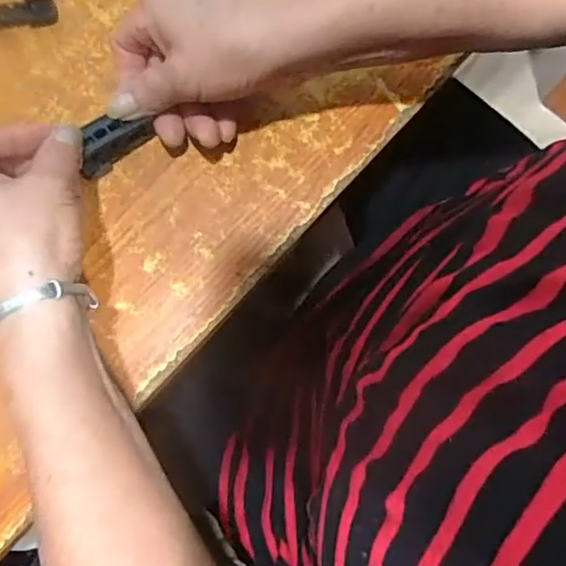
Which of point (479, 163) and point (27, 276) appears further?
point (479, 163)

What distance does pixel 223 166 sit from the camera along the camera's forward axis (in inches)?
14.69

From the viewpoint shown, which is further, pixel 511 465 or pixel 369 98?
pixel 369 98

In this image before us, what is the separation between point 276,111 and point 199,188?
72 mm

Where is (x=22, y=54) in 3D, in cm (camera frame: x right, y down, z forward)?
(-17.2, -15.0, 38.1)

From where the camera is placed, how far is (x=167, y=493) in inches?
10.62

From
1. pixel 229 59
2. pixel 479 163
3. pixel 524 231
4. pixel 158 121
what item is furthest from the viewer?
pixel 479 163

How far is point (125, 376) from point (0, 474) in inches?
3.48

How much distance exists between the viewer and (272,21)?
0.963 ft

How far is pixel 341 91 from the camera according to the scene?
1.251 feet

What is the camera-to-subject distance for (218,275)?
1.185 feet

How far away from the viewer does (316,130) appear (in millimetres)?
379

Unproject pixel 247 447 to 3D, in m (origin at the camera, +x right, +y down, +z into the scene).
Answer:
(-0.026, 0.115, 0.419)

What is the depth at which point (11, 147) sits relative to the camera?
324mm

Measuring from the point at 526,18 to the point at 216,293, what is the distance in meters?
0.218

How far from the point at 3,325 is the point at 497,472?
20.5 centimetres

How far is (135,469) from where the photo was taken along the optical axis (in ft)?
0.864

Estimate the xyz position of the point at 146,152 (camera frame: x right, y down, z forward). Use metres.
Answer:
(-0.087, -0.083, 0.374)

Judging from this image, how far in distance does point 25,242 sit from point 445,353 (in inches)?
7.41

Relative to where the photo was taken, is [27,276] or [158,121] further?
[158,121]

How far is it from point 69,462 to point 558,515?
0.185 metres

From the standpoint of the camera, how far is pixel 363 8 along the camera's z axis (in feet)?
0.939

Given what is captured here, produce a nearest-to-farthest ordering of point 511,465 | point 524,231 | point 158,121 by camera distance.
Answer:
point 511,465, point 524,231, point 158,121
